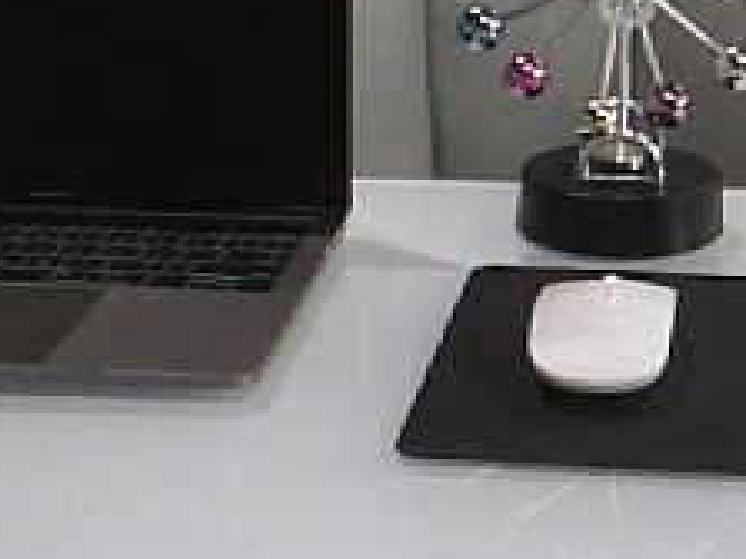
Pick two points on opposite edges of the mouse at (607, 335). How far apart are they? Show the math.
Actual size ≈ 5.8 cm
Edges: (529, 322), (667, 345)
Size in the image = √((667 - 529)² + (345 - 322)²) = 140 px
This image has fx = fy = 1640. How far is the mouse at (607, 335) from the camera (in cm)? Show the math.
Distance from the camera = focal length · actual size / size in the image = 1640 · 5.8 / 140 = 67.9 cm
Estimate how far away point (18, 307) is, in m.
0.698
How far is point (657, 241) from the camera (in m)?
0.807
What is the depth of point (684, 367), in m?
0.675
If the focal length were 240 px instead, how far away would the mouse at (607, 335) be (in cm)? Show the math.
Distance from the camera = focal length · actual size / size in the image = 240 · 5.8 / 140 = 9.9 cm
